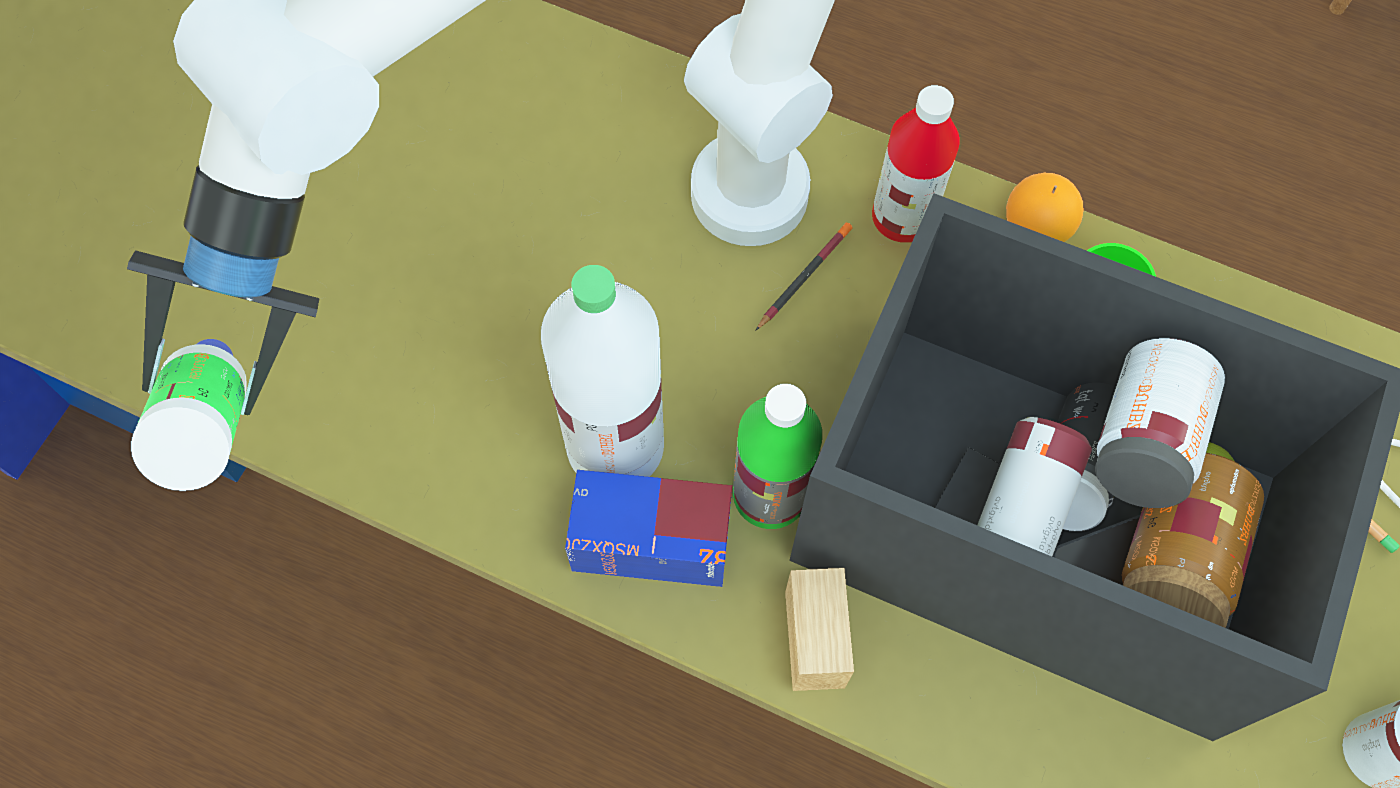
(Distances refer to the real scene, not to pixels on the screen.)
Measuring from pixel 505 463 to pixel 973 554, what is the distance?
444mm

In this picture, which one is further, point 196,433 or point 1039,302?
point 1039,302

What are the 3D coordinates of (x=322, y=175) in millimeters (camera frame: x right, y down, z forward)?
(-370, -214, 1339)

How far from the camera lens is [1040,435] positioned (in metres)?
1.061

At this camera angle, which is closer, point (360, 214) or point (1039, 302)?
point (1039, 302)

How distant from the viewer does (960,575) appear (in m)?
1.038

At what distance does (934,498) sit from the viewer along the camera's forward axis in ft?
3.973

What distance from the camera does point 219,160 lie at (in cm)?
84.6

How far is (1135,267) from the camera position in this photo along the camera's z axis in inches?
48.36

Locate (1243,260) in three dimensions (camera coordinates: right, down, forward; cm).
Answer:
(93.3, -22.9, 234.7)

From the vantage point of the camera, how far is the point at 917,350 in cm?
126.7

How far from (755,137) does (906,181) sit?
16.4cm

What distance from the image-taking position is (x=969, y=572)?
102.4 cm

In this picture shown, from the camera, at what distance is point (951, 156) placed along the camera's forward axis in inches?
47.09

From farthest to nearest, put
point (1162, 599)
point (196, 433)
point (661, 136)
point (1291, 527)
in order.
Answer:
point (661, 136), point (1291, 527), point (1162, 599), point (196, 433)

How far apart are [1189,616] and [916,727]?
0.274m

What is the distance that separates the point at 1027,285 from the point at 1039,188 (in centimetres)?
18.8

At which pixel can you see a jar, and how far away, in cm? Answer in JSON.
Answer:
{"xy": [1199, 543], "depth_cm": 101.0}
